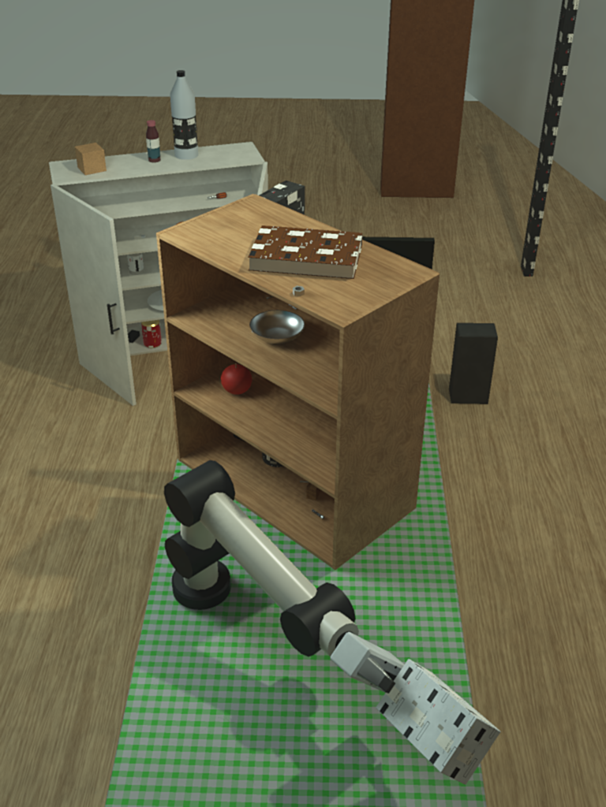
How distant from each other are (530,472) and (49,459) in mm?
1669

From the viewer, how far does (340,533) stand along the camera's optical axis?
194.4cm

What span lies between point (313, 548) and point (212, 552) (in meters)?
0.272

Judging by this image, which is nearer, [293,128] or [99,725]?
[99,725]

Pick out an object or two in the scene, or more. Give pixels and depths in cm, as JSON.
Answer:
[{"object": "bowl", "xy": [277, 326], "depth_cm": 200.6}, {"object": "book", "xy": [306, 251], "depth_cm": 180.7}]

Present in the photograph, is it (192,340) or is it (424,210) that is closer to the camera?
(192,340)

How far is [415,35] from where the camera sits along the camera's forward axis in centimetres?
460.4

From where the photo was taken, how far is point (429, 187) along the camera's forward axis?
16.606 feet

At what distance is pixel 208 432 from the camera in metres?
2.309

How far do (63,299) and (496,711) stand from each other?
2647mm

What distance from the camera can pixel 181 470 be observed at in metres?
2.253

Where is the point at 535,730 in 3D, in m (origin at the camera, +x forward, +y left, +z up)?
(2.466, -0.599, -0.844)

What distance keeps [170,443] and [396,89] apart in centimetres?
237.1

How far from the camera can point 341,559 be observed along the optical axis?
199.4 centimetres

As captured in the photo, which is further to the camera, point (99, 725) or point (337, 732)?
point (99, 725)

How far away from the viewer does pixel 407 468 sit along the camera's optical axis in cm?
203.8

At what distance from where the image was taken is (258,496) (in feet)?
7.105

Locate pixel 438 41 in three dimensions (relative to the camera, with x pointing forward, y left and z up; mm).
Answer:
(4617, -654, 1751)
